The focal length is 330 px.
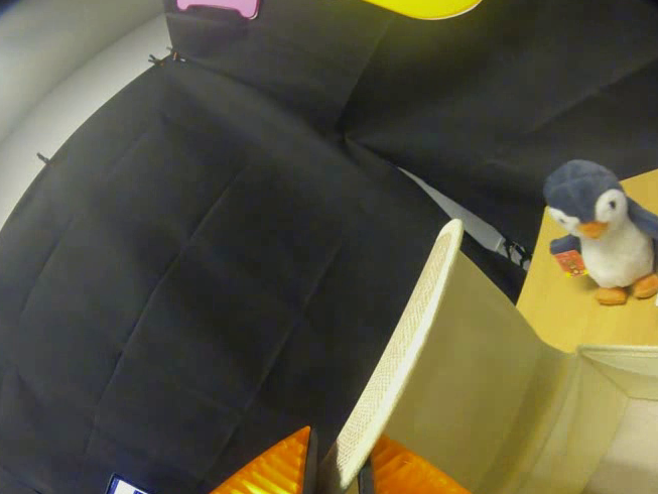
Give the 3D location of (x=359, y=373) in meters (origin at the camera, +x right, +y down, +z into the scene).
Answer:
(0.084, 0.398, 0.848)

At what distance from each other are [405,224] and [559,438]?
2.861 feet

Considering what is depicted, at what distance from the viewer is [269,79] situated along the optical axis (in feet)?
3.094

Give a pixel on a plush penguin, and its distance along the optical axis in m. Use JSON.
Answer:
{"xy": [606, 231], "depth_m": 0.288}

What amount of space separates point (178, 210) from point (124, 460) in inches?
32.60

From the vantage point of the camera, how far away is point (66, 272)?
0.706m

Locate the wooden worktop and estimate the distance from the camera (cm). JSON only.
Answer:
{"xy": [566, 313], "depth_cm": 43.1}

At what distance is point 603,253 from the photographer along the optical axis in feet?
1.023

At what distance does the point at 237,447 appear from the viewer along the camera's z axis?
704 millimetres

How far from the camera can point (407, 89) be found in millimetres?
706

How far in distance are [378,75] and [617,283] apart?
71.6 centimetres

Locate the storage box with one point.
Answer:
[648, 426]

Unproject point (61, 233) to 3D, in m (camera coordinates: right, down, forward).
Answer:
(-0.764, -0.088, 0.726)

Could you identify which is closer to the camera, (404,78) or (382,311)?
(404,78)

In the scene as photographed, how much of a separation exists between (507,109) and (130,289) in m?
1.020

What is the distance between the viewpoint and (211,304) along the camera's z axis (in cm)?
80.6

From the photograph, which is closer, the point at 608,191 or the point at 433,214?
the point at 608,191

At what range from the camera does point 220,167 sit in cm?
91.4

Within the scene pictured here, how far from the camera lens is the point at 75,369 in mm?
639
